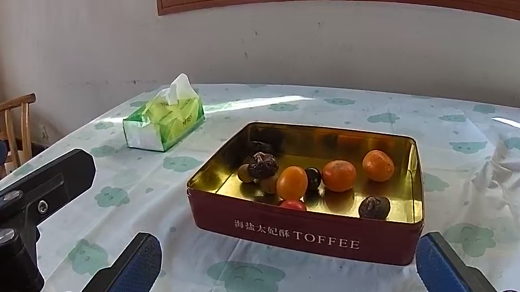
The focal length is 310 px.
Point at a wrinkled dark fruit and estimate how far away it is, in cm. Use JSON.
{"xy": [374, 207], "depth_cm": 30.7}
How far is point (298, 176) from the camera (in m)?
0.34
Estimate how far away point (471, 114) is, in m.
0.58
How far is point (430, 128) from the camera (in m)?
0.52
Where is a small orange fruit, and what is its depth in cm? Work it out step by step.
Pixel: (377, 164)
Edges: (366, 154), (389, 178)
Apparent size = sqrt((389 - 366)^2 + (178 - 154)^2) = 33 px
True size: about 4.2 cm
Depth = focal length * true size / apparent size = 310 * 4.2 / 33 = 39.5 cm
